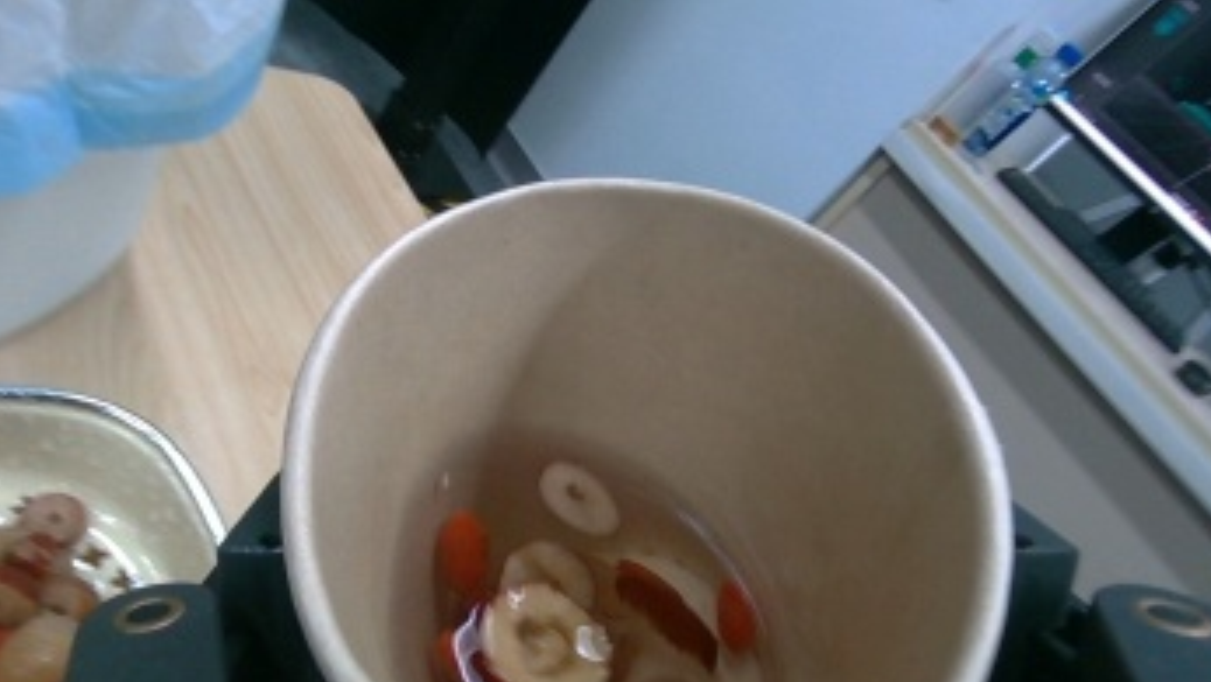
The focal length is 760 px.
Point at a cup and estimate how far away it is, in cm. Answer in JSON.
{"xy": [680, 347], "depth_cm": 11.2}
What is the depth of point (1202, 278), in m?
1.517
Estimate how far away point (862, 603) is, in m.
0.088
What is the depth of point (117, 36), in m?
0.239
